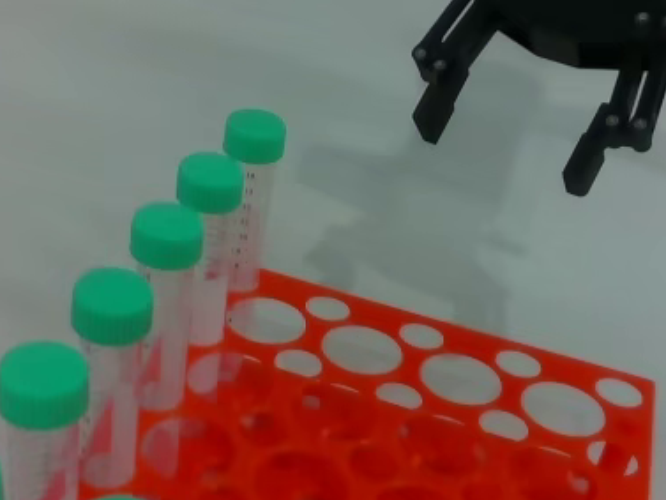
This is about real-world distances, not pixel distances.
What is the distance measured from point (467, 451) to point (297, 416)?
0.189 feet

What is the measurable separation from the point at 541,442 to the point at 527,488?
17 millimetres

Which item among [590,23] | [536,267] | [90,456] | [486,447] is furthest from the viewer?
[536,267]

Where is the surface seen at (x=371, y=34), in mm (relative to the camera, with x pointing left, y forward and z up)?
(-28, 785, 155)

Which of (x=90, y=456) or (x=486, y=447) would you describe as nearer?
(x=90, y=456)

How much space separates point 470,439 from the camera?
1.170 feet

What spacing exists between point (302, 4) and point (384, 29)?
0.065m

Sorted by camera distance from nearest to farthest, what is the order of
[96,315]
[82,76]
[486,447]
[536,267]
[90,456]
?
[96,315] → [90,456] → [486,447] → [536,267] → [82,76]

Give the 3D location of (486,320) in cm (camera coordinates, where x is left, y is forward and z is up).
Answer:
(-7.2, 50.4, -3.3)

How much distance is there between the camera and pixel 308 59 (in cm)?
73.0

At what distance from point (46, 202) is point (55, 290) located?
0.241 feet

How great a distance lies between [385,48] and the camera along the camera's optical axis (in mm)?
766

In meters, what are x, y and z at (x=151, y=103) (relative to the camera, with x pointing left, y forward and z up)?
(0.107, 0.638, 0.086)

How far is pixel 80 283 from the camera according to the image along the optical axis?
274 mm

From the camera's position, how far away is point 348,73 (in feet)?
2.364

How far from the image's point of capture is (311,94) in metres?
0.685

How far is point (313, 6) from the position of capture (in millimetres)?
814

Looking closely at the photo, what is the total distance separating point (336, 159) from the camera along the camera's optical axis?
0.615 metres

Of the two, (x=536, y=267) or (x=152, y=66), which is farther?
(x=152, y=66)

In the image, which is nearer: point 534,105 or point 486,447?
point 486,447

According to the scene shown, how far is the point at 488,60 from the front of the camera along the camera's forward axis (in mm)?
776

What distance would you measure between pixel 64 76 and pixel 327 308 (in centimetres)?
31.4

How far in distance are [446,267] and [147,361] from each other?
0.798 ft
